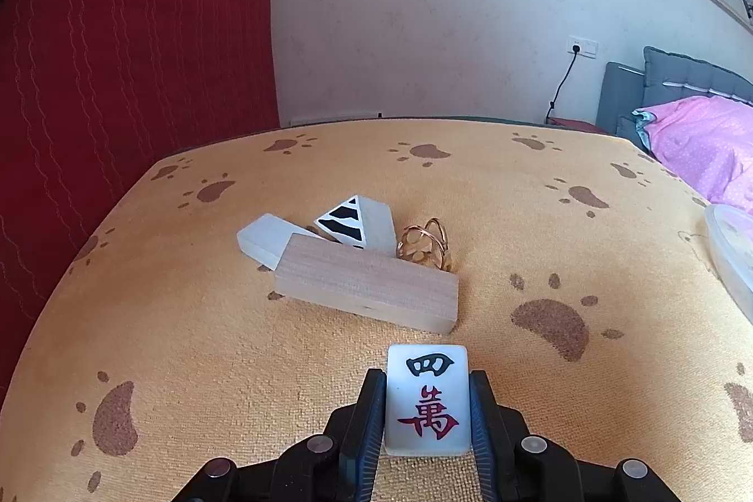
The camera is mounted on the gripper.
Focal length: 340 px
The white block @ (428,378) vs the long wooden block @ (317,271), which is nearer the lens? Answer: white block
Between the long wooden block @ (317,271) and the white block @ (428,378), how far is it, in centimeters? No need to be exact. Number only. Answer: 8
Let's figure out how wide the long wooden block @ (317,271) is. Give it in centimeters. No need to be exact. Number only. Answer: 3
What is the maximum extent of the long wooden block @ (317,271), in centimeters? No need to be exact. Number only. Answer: 9
